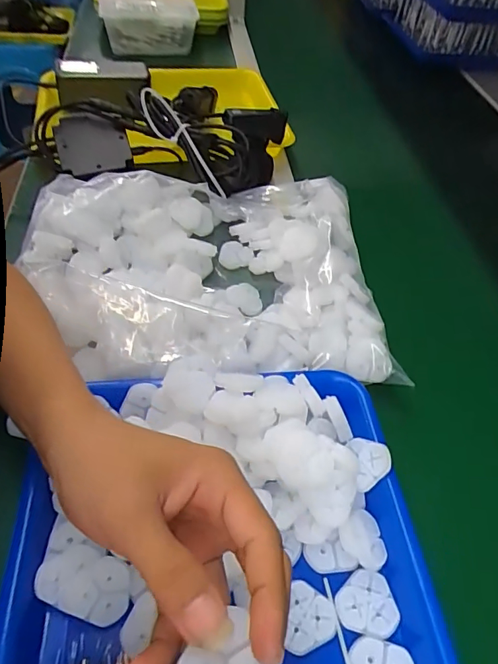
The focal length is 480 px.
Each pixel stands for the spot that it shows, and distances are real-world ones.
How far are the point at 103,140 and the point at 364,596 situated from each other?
0.517 m

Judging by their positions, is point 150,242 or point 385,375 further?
point 150,242

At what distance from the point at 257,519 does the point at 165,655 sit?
0.229 ft

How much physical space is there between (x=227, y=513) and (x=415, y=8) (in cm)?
107.3

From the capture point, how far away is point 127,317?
385mm

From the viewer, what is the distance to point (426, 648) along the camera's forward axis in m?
0.290

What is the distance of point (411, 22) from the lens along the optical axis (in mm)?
963

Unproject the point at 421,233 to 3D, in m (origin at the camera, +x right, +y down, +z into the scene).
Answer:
(0.260, -0.148, 0.731)

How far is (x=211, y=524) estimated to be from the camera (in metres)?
0.225

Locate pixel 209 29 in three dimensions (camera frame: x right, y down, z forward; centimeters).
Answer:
(-7.9, -60.2, 96.2)

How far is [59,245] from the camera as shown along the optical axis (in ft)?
1.580

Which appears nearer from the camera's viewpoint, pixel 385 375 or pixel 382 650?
pixel 382 650

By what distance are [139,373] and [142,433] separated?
14.1cm

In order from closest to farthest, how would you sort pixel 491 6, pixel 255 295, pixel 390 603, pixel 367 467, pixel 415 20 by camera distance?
pixel 390 603, pixel 367 467, pixel 255 295, pixel 491 6, pixel 415 20

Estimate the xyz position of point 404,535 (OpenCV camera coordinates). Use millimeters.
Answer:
(103, 135, 321)

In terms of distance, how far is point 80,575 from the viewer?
287mm

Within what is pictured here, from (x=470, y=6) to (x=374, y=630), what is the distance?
992mm

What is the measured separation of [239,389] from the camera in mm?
350

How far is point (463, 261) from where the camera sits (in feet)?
2.334

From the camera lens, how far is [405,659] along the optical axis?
28.0cm

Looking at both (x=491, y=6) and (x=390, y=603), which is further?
(x=491, y=6)

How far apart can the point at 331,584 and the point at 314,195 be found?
38.4cm

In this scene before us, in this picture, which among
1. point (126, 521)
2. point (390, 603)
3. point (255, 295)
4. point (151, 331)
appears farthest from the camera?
point (255, 295)
